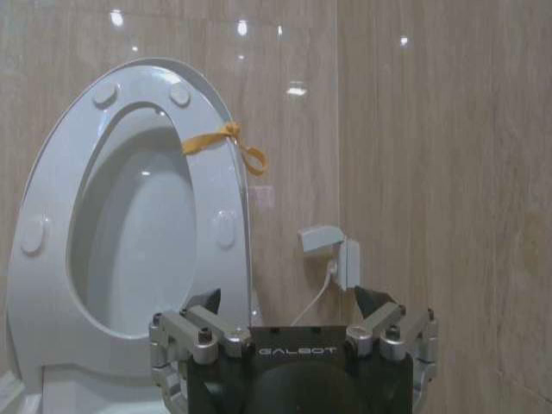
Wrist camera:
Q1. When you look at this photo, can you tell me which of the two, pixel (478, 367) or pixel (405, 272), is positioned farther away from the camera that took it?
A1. It's pixel (405, 272).

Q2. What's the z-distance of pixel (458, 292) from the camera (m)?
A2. The depth is 0.422 metres.

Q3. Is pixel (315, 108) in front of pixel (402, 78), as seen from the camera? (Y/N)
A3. N

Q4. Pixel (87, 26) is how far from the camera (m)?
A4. Depth: 0.807 metres.

